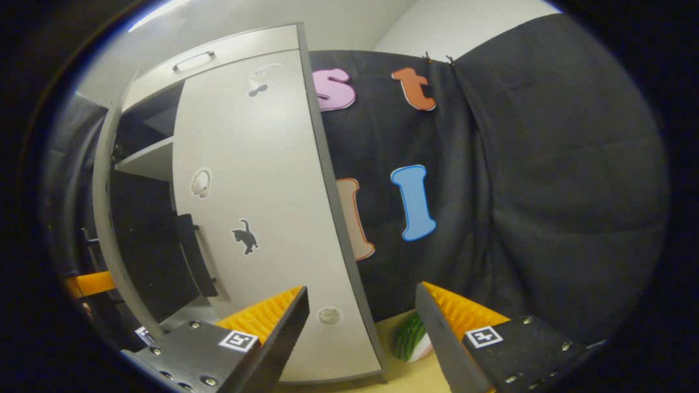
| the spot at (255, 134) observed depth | 0.290 meters |
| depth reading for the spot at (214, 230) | 0.263 meters |
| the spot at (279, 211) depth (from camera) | 0.294 meters |
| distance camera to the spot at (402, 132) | 0.771 meters |
